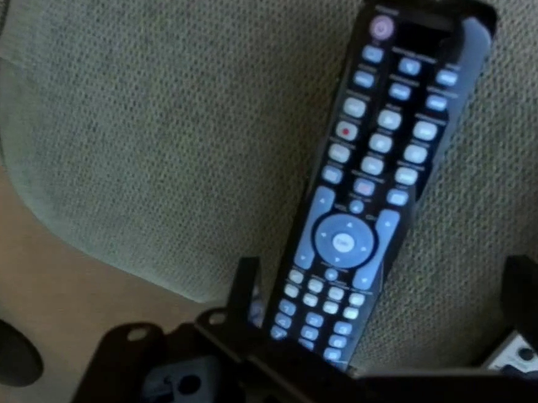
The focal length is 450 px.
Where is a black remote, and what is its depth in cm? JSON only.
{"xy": [421, 42], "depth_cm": 16.3}
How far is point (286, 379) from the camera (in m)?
0.086
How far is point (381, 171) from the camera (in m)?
0.181
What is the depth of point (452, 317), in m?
0.235
